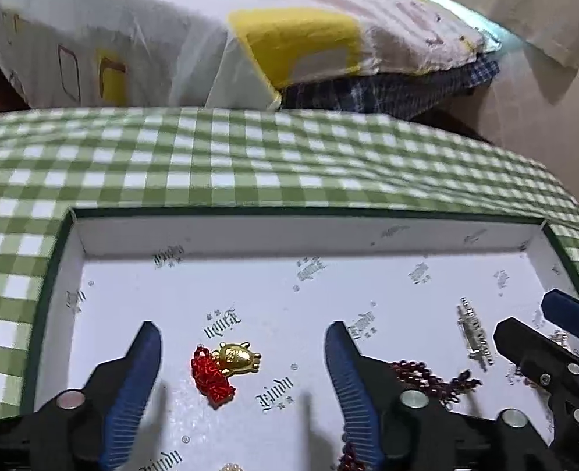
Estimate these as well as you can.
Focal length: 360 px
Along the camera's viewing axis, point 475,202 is 10.9 inches out.
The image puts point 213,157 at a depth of 10.0 inches.
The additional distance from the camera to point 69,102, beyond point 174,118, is 11.1 inches.
